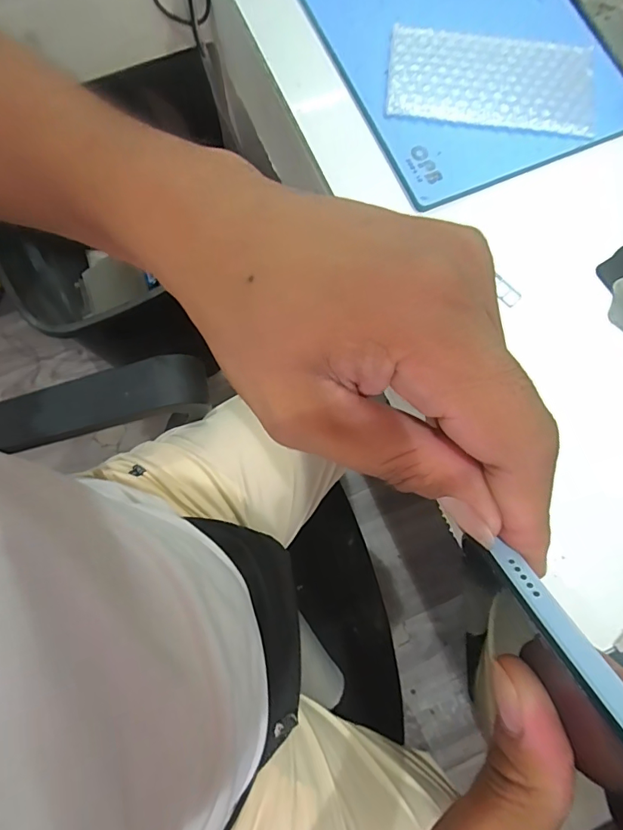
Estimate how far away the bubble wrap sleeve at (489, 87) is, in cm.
36.8
